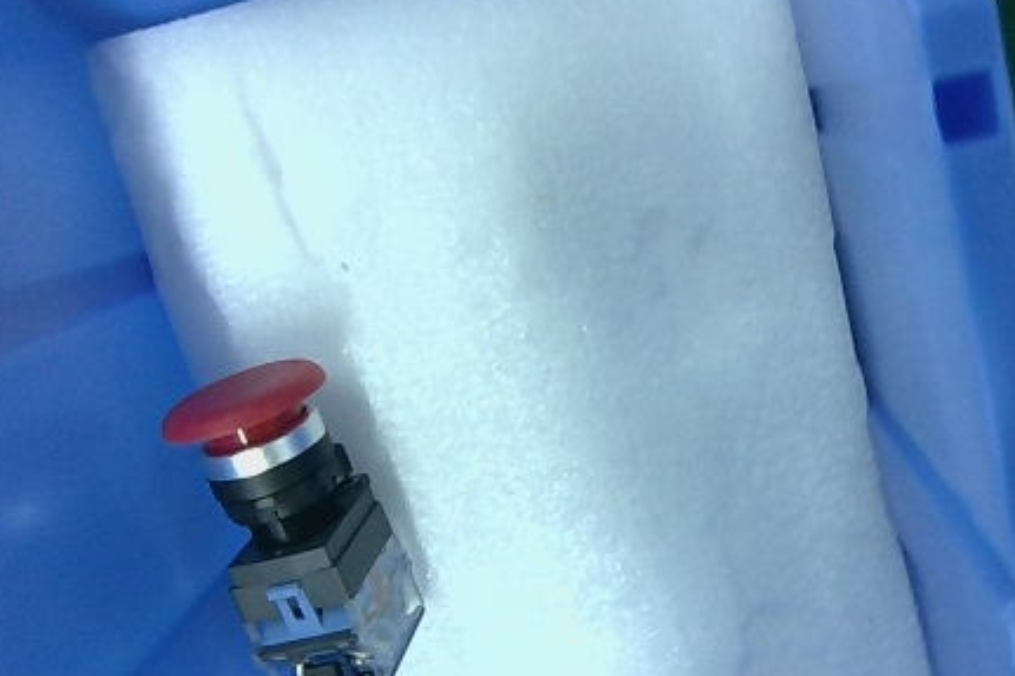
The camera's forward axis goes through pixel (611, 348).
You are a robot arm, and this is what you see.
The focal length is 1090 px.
Report the vector from the camera to the white foam as three numbers in cm, with axes x right, y down, z forward.

(-2.6, -4.0, 25.8)

Report the vector from the camera to the red-capped button as three numbers in cm, with axes x right, y down, z forward.

(-8.2, 1.4, 24.2)

